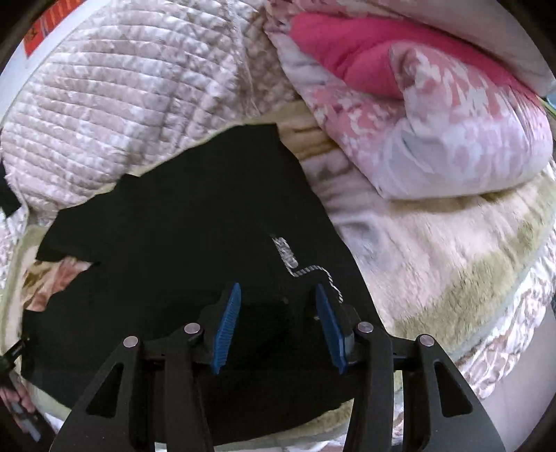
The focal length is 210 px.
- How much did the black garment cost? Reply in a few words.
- Can't tell from the photo.
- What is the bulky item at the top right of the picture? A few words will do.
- Folded floral bedding with pink lining
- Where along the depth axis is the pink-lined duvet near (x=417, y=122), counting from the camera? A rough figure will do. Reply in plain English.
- The range from the camera to the pink-lined duvet near (x=417, y=122) is 11 cm.
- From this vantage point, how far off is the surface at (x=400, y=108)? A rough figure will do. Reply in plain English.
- The surface at (x=400, y=108) sits 18 cm from the camera.
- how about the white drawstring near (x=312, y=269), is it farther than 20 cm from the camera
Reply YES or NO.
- NO.
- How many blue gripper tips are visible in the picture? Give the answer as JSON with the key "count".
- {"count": 2}
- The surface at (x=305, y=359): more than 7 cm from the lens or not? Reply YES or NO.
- YES.
